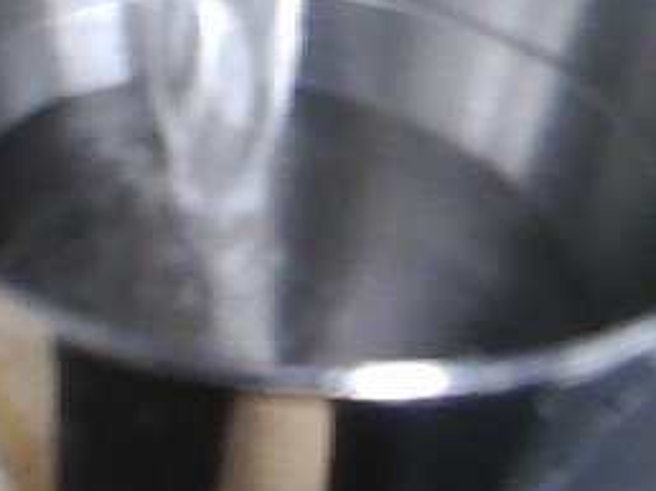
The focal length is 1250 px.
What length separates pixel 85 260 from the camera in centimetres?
10.4

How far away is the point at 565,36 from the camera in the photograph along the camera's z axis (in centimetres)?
9.9

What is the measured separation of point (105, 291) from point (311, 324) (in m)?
0.018

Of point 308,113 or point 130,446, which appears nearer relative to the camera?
point 130,446

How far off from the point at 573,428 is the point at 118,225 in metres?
0.054

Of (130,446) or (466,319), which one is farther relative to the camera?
(466,319)

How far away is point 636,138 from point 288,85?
0.096ft

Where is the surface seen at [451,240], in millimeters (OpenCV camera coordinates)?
(10, 0, 108)

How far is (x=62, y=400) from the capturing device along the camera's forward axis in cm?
5.5

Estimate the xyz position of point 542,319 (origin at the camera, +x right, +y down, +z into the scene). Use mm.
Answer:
(17, 6, 104)

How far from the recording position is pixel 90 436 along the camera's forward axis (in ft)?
0.186

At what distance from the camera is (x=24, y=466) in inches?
2.52

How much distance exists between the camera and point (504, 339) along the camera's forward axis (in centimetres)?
10.4

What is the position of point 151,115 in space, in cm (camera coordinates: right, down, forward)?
(-1.5, -1.1, 10.4)

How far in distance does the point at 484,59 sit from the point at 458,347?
2.4 cm

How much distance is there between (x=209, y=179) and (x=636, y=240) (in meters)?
0.035

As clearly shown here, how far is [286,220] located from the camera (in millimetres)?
110

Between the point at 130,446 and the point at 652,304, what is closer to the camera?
the point at 130,446

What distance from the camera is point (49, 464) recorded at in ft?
0.199

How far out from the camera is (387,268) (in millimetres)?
109

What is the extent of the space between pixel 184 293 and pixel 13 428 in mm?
47
